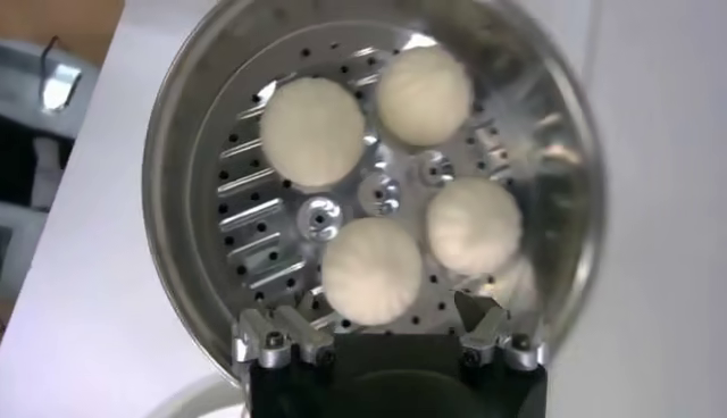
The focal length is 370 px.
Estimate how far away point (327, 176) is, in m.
0.266
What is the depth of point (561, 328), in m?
0.243
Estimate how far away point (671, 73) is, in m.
0.481
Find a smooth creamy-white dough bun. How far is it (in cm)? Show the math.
Pixel: (311, 125)
Endpoints: (312, 78), (312, 185)
Span in pixels = 185 − 78 = 107 px
Actual span ≈ 7.7 cm
Depth = focal length × actual span ÷ span in pixels = 370 × 7.7 ÷ 107 = 26.6 cm
